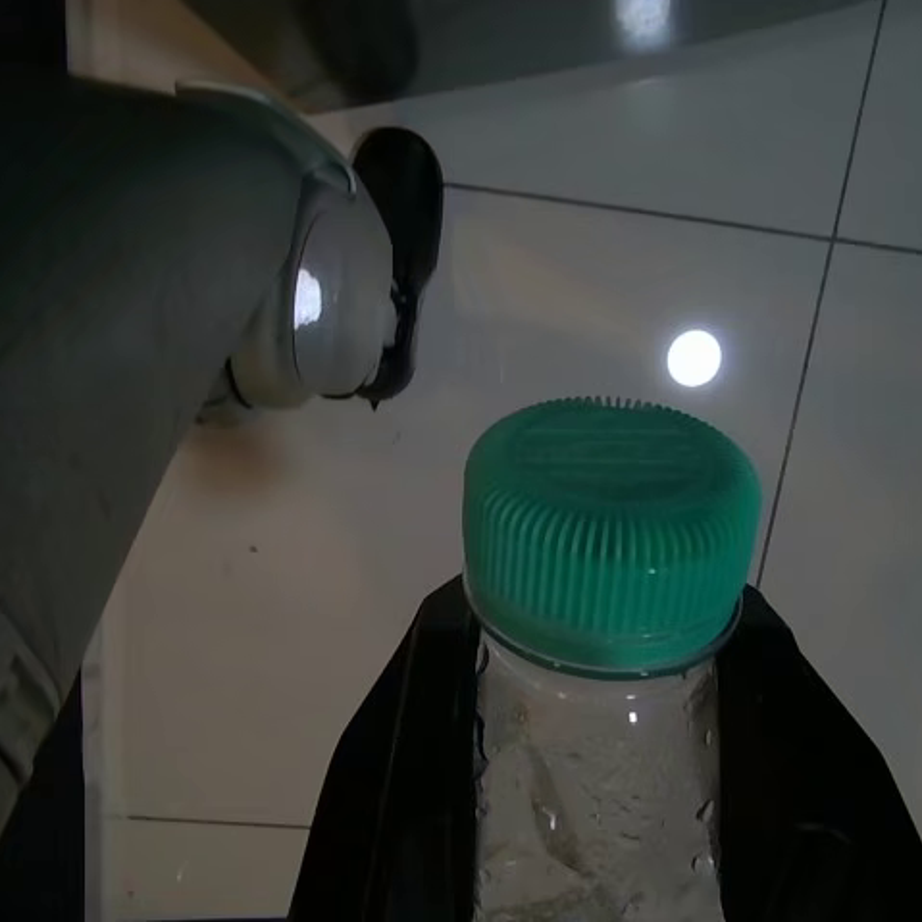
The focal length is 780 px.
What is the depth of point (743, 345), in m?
0.61
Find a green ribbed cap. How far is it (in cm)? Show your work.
Position in the image: (613, 512)
Opposite edges: (464, 535), (755, 535)
Span in the image = 755 − 464 = 291 px
Physical span ≈ 2.9 cm
Depth = focal length × physical span ÷ span in the image = 780 × 2.9 ÷ 291 = 7.8 cm
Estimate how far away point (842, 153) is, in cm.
58.4
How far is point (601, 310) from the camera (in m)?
0.61
